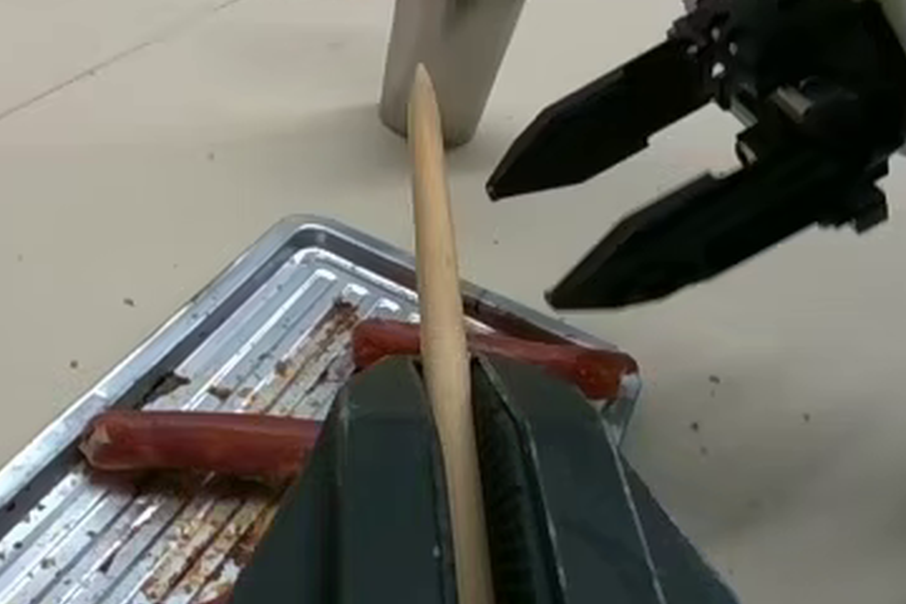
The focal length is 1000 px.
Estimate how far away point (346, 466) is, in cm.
7.3
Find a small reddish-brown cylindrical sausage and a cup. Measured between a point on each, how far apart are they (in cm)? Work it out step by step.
Small reddish-brown cylindrical sausage: pixel (127, 439), depth ~ 26.2 cm
Cup: pixel (456, 16), depth ~ 41.8 cm
Difference across the image ~ 18.9 cm
Depth difference = 41.8 - 26.2 = 15.6 cm
Straight-line distance = sqrt(difference across the image**2 + depth difference**2) = sqrt(18.9**2 + 15.6**2) = 24.5 cm
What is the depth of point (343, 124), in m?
0.462
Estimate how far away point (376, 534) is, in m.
0.067
